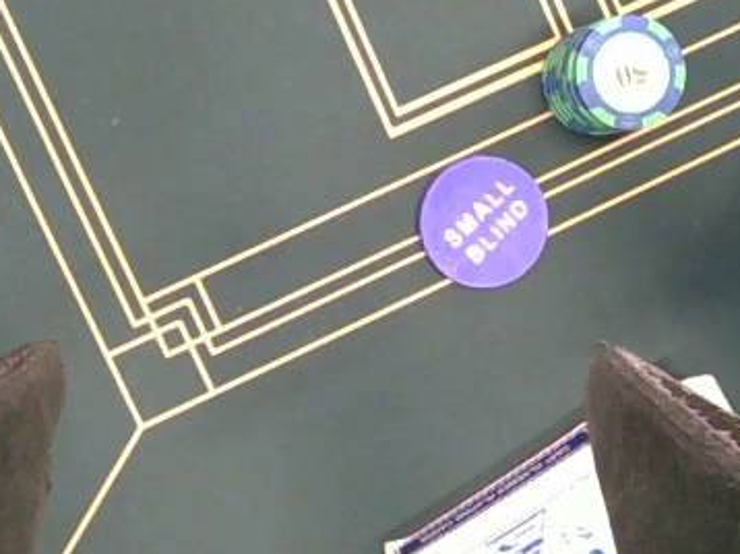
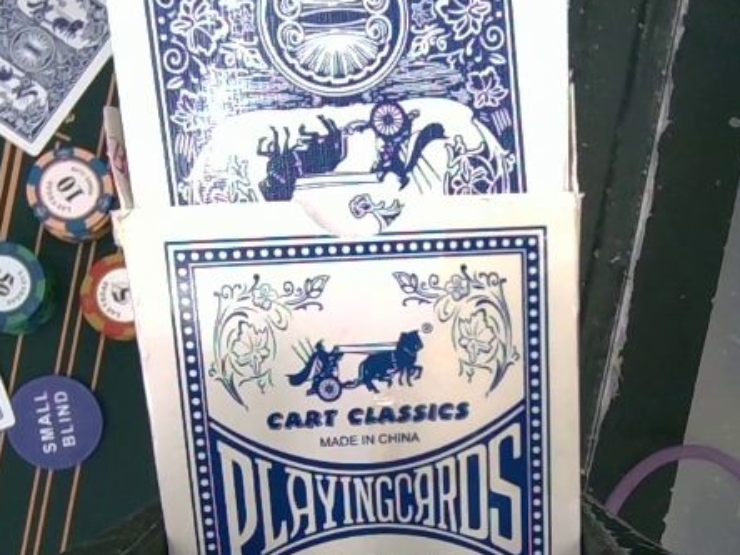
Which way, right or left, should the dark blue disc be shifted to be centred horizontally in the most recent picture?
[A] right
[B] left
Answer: [A] right
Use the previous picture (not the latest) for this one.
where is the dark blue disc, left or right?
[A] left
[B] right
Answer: [B] right
